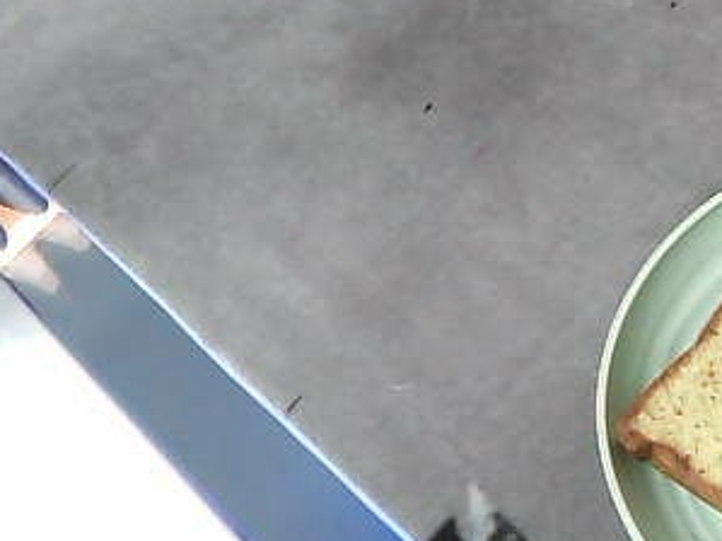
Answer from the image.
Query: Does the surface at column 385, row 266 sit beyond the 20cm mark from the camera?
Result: Yes
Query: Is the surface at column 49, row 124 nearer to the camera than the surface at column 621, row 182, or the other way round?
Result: The surface at column 621, row 182
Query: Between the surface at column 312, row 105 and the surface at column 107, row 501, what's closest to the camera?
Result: The surface at column 107, row 501
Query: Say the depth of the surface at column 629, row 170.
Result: 44.6cm
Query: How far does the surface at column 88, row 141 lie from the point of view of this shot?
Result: 60.9cm
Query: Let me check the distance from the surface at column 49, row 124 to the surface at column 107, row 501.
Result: 24.6cm
